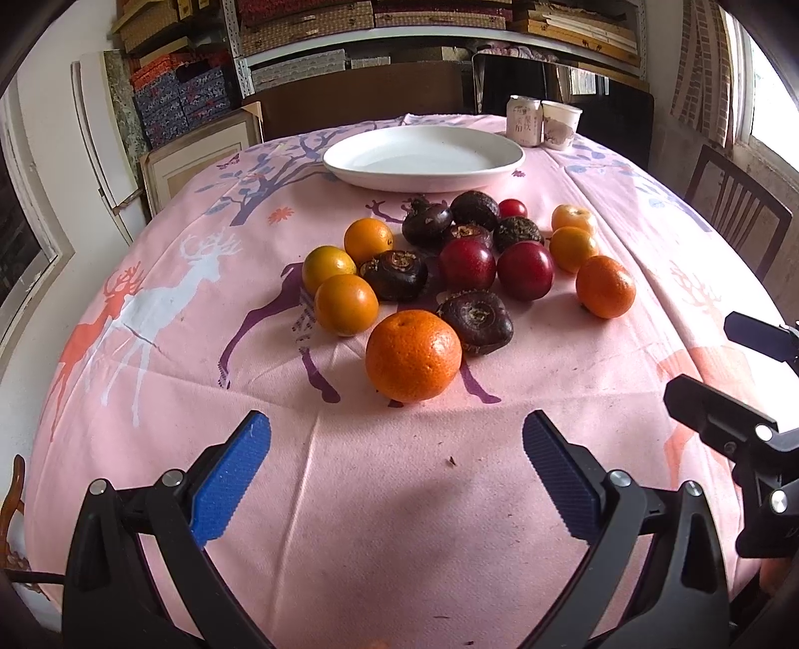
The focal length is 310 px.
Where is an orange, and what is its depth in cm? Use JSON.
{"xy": [412, 350], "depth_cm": 13.3}
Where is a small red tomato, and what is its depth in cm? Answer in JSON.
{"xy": [509, 208], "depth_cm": 24.2}
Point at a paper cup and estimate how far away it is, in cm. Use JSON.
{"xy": [562, 118], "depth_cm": 36.7}
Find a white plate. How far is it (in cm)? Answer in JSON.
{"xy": [398, 159], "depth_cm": 38.5}
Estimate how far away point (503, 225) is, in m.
0.23
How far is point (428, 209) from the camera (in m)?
0.22
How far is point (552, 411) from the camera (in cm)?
14.0
